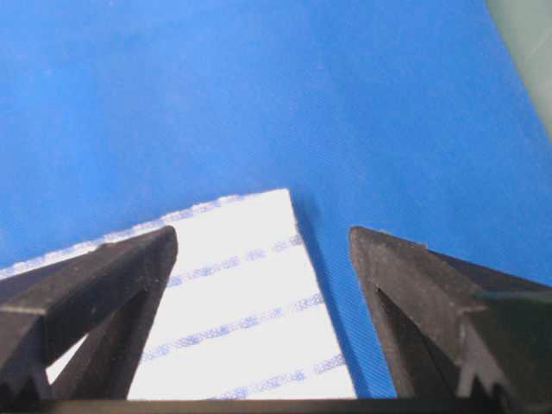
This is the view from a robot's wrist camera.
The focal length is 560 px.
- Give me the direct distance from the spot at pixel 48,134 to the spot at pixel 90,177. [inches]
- 1.2 in
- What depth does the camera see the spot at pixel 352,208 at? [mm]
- 262 mm
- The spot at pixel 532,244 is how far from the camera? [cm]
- 25.9 cm
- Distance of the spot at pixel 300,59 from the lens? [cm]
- 28.7 cm
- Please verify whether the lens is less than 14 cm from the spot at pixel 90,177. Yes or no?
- no
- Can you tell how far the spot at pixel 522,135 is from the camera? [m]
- 0.277 m
